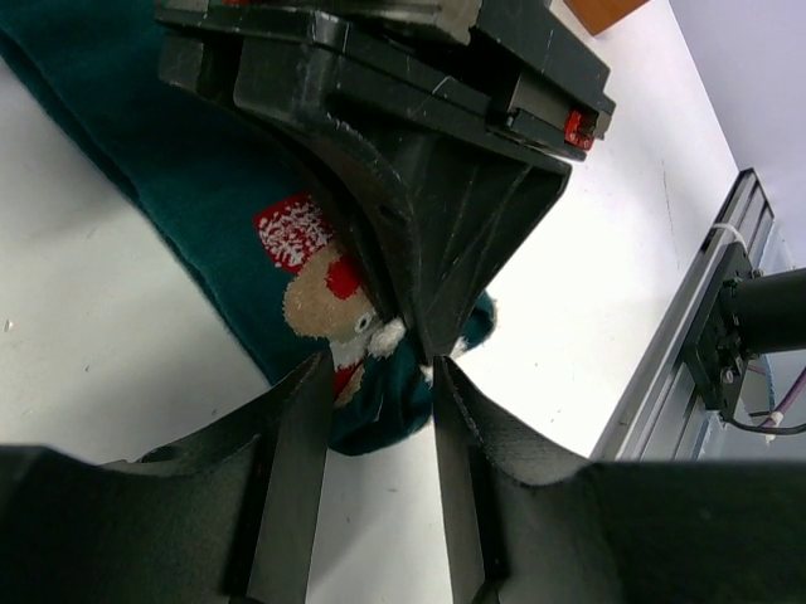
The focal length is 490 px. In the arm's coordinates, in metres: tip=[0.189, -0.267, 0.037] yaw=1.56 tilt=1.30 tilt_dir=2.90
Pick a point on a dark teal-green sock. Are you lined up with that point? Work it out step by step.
Dark teal-green sock: pixel (190, 189)
Where the gripper would land if lowered vertically: (354, 370)
Gap right in the picture: about -0.058 m
Gap up in the picture: about 0.047 m
Picture right, in the arm's axes = (cos(yaw), sin(yaw)) = (cos(1.56), sin(1.56)) = (0.011, 1.000)
Picture up, in the arm's axes = (-sin(yaw), cos(yaw)) = (-1.000, 0.011)
Move = gap right * picture right + gap up * picture up = -0.058 * (0.011, 1.000) + 0.047 * (-1.000, 0.011) = (-0.048, -0.057) m
New position = tip + move = (0.189, -0.267) + (-0.048, -0.057) = (0.141, -0.324) m
Length of the move = sqrt((-0.048)^2 + (-0.057)^2) = 0.075 m
Lined up (within 0.02 m)? 0.075 >= 0.02, so no
